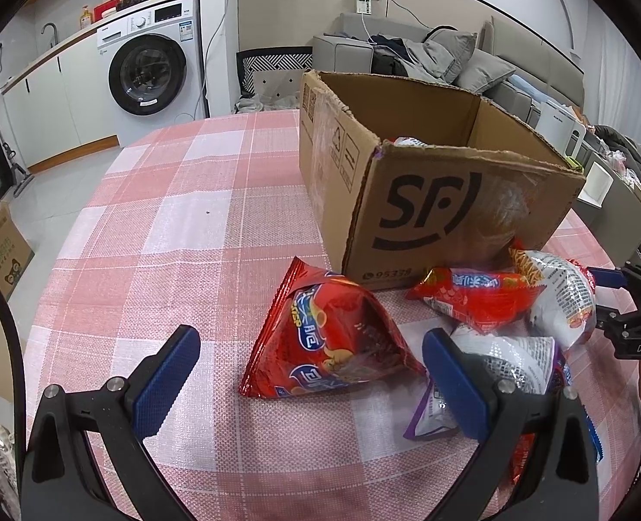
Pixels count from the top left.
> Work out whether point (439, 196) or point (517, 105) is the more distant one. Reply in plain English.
Farther: point (517, 105)
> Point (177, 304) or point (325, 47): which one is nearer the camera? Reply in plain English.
Point (177, 304).
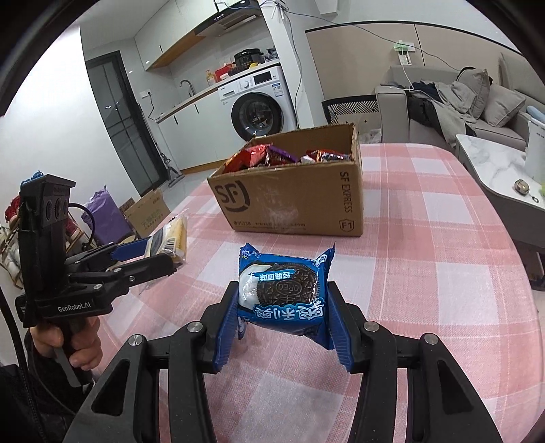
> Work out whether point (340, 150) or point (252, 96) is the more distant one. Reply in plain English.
Farther: point (252, 96)
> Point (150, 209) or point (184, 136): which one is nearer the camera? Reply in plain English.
Point (150, 209).
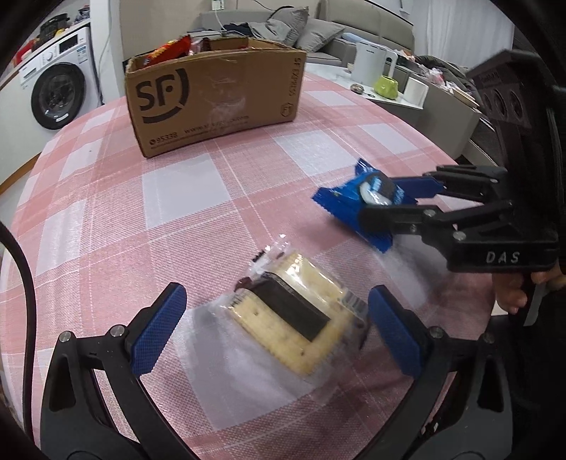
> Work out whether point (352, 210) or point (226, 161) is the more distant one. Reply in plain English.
Farther: point (226, 161)
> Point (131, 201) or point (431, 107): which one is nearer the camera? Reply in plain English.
Point (131, 201).
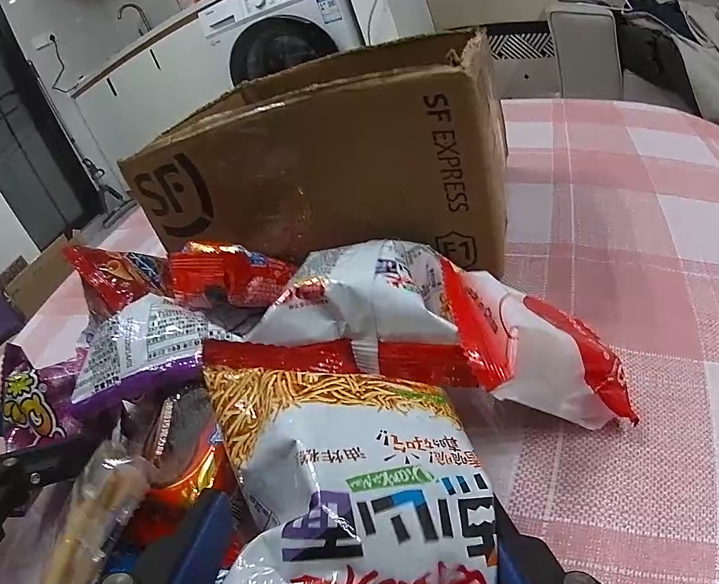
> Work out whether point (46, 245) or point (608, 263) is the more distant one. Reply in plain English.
Farther: point (46, 245)
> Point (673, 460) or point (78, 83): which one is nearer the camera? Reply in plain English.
Point (673, 460).
